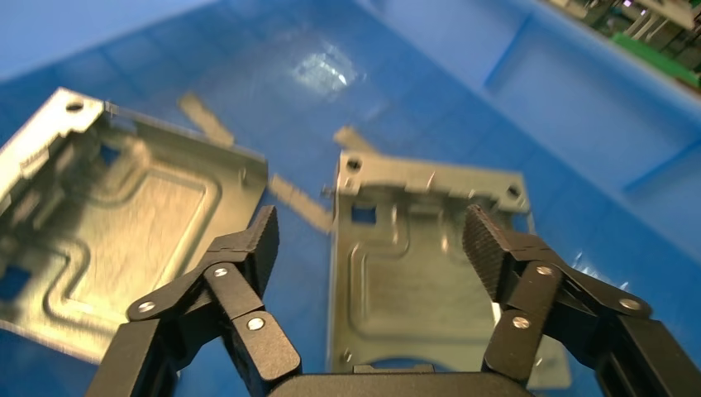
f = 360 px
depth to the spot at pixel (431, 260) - 7.6 inches
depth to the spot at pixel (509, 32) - 9.0 inches
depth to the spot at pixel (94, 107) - 6.8 inches
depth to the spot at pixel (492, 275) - 5.0 inches
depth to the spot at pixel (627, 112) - 8.5 inches
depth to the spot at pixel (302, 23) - 10.2 inches
